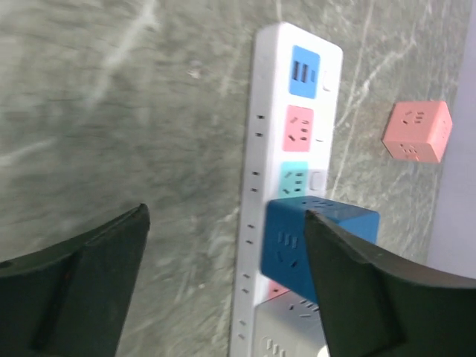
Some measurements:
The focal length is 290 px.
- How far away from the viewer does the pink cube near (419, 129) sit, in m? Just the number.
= 0.356
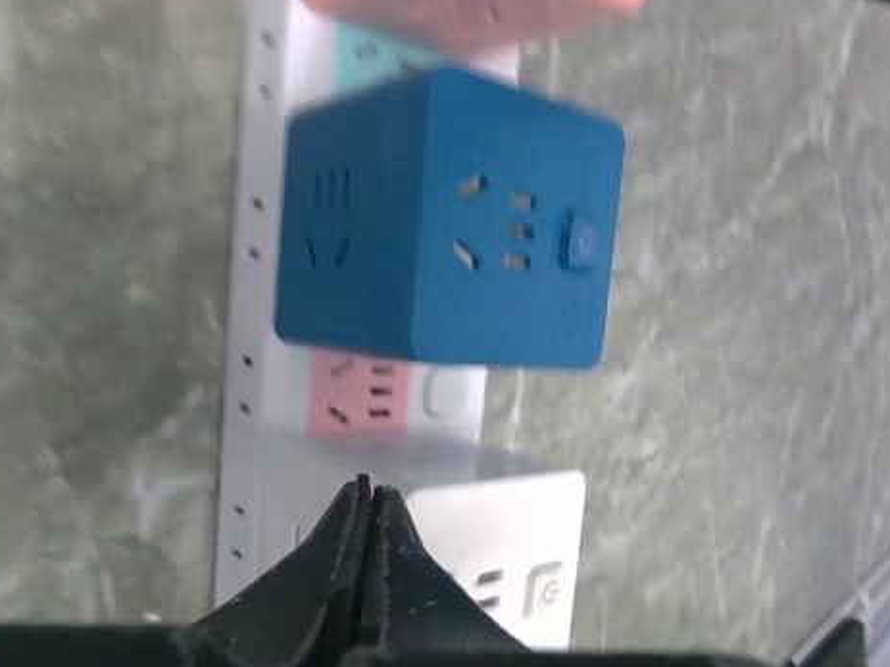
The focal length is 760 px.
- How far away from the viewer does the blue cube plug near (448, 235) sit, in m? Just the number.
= 0.149
